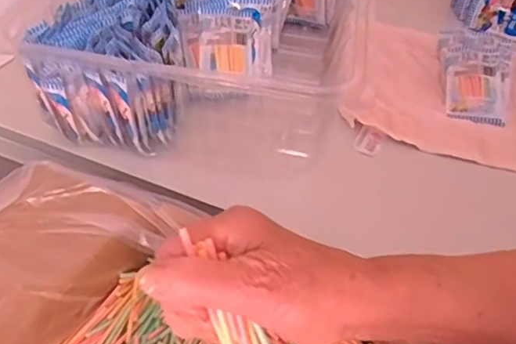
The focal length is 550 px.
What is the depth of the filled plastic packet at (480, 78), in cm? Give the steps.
Opposite edges: (476, 32), (476, 123)
Real span ≈ 11.5 cm
Span in pixels = 123 - 32 = 91 px
Distance = focal length · real span / span in pixels = 550 · 11.5 / 91 = 69.5 cm
